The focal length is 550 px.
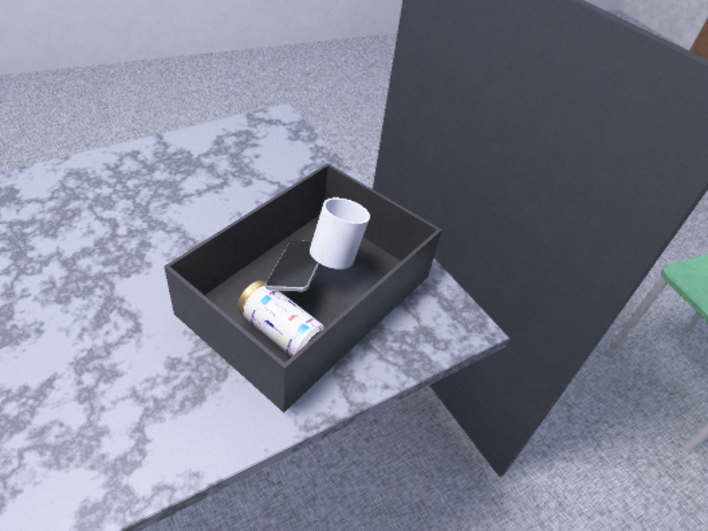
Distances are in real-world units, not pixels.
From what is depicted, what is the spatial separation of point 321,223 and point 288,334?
0.622ft

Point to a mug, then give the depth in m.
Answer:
(338, 233), 0.887 m

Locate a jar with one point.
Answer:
(278, 318)

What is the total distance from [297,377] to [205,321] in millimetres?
170

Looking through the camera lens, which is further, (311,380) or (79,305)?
(79,305)

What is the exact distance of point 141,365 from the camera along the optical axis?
2.776 feet

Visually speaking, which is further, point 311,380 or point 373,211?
point 373,211

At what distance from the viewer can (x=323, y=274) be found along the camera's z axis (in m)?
1.012

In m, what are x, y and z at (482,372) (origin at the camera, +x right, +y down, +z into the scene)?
(0.371, 0.310, 1.655)

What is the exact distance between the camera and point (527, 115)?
1188mm

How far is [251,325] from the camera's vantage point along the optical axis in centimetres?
91.7

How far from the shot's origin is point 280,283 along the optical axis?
880mm

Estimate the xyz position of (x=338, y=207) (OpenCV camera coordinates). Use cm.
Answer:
(-2.7, -10.0, 94.2)

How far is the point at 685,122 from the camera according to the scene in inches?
36.26

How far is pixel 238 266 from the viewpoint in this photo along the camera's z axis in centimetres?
98.4

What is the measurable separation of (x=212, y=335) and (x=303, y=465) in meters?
1.006

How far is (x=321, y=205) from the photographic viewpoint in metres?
1.106

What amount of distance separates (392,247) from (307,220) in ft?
0.585

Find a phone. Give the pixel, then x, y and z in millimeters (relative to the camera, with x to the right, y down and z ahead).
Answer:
[294, 268], at (-100, 6, 915)
